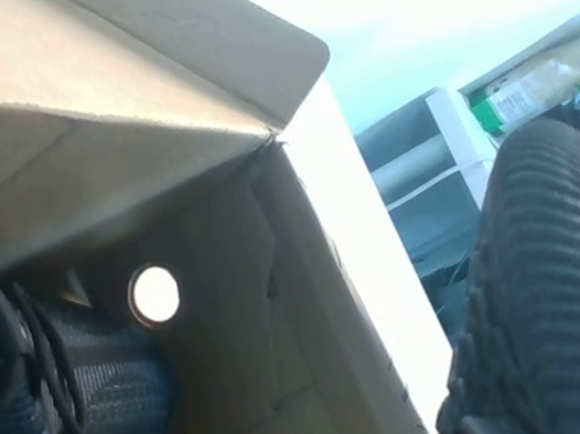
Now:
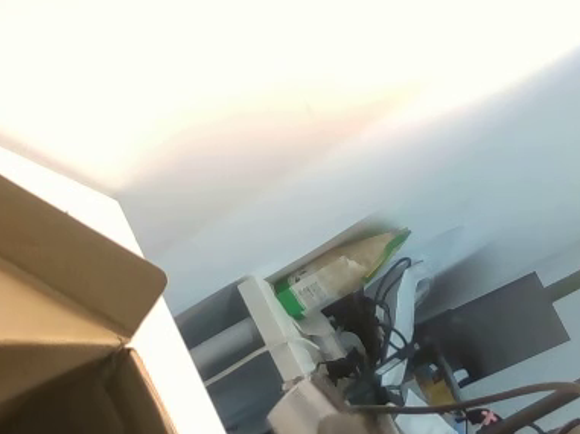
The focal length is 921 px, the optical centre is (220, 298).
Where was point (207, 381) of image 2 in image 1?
[390, 205]
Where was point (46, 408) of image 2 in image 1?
[185, 217]
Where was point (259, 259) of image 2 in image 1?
[452, 65]
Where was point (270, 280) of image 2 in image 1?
[464, 92]
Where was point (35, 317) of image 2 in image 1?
[159, 96]
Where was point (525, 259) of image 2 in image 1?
out of view
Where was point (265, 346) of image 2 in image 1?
[456, 166]
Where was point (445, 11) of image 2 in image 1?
out of view
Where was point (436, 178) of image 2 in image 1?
out of view
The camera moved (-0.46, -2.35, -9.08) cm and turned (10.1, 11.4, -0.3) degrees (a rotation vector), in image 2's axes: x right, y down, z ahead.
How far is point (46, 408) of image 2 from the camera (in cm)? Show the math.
Match in image 1: (185, 217)
Lens distortion: small
With the camera's turn undone = (185, 217) rotated by (-10.1, -11.4, 0.3) degrees = (-3, 380)
Disparity in x = -3 - 46 = -49 px
Pixels from centre = -3 - 220 = -223 px
Depth = (focal length · move right - pixels from centre · move ahead) / disparity = (921 · (-0.46) - (-223) · (-9.08)) / (-49) = (-423.66 - 2024.84) / (-49) = -2448.5 / (-49) = 50.0 cm
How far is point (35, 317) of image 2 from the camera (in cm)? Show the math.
Match in image 1: (159, 96)
Lens distortion: small
With the camera's turn undone = (159, 96) rotated by (-10.1, -11.4, 0.3) degrees = (-26, 257)
Disparity in x = -26 - 35 = -61 px
Pixels from centre = -26 - 220 = -246 px
Depth = (focal length · move right - pixels from centre · move ahead) / disparity = (921 · (-0.46) - (-246) · (-9.08)) / (-61) = (-423.66 - 2233.68) / (-61) = -2657.34 / (-61) = 43.6 cm
